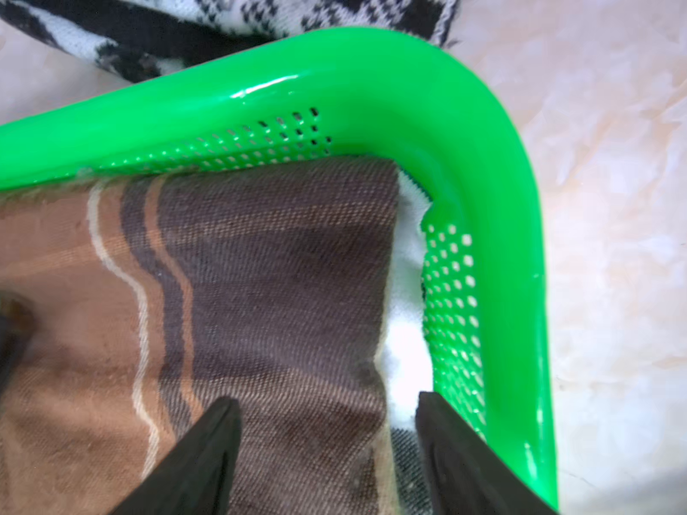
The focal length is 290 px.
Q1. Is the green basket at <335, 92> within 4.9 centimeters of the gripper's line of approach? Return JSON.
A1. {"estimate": false}

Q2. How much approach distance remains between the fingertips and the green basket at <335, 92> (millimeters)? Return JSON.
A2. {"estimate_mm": 59}

